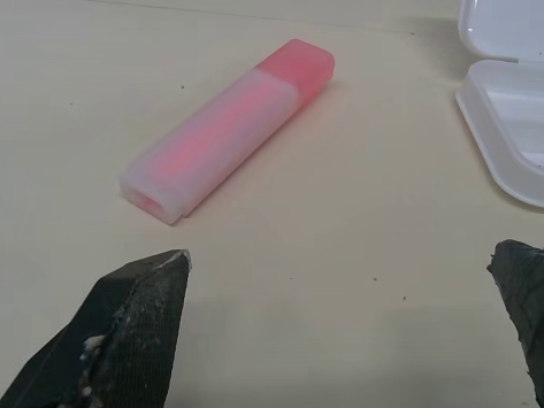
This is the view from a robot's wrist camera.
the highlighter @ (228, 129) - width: 27 millimetres
